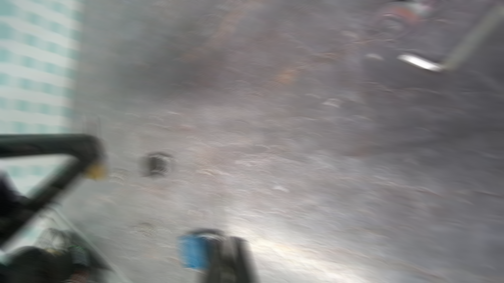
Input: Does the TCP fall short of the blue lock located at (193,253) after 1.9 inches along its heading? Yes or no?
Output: Yes.
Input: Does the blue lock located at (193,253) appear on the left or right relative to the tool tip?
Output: Left.
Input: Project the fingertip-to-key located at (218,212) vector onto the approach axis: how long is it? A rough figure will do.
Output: 5 inches.
